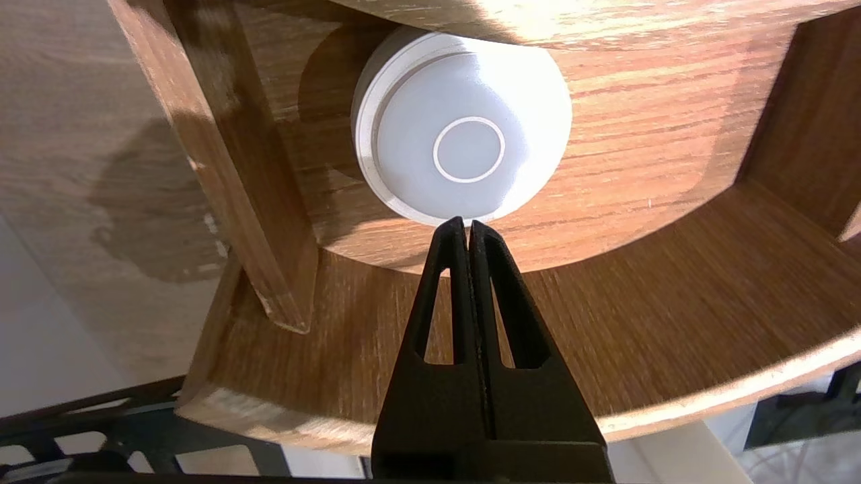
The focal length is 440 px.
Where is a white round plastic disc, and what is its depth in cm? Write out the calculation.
Location: (464, 135)
Endpoints: (351, 115), (565, 149)
Apparent size = sqrt((565 - 351)^2 + (149 - 115)^2) = 217 px
True size ≈ 8.3 cm
Depth = focal length * true size / apparent size = 440 * 8.3 / 217 = 16.8 cm
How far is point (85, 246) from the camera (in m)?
0.79
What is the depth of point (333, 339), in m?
0.20
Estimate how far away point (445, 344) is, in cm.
22.3
